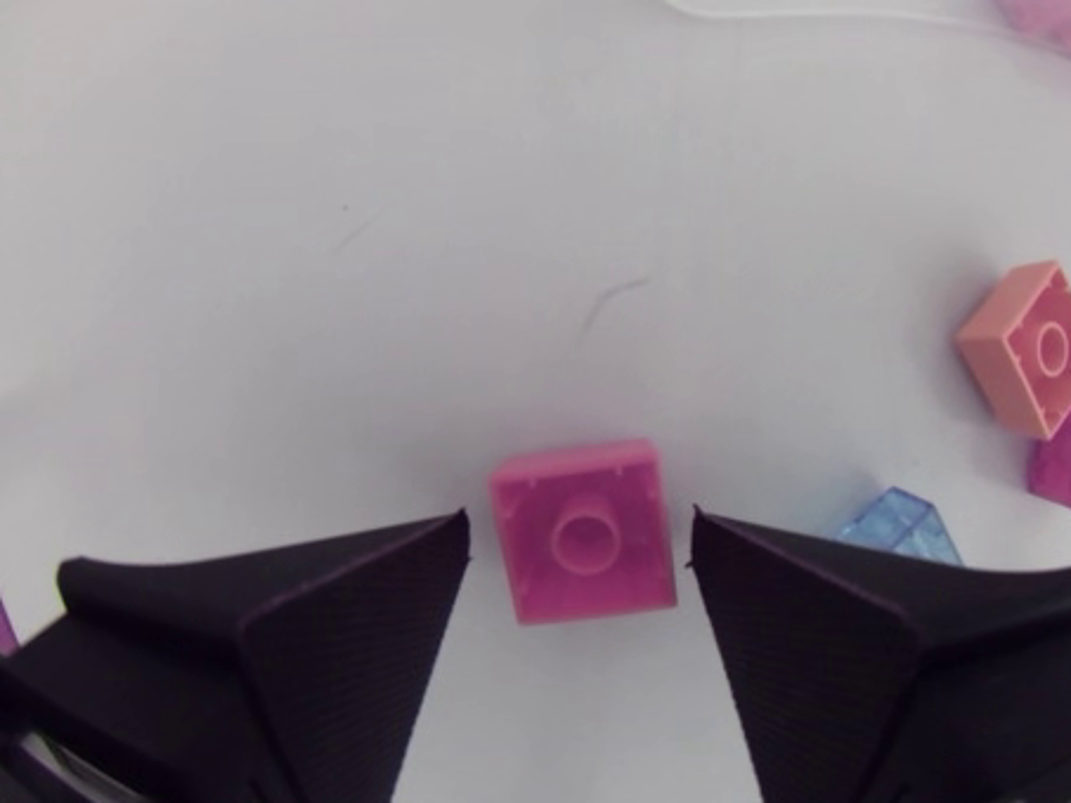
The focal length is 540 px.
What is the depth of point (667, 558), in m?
0.10
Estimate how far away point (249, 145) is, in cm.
11.7
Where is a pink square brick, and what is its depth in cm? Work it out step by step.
Pixel: (578, 497)
Endpoints: (503, 544), (664, 521)
Apparent size = sqrt((664 - 503)^2 + (544 - 521)^2) = 163 px
Real size: about 3.1 cm
Distance from the camera = focal length * real size / apparent size = 540 * 3.1 / 163 = 10.3 cm
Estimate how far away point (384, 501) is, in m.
0.12
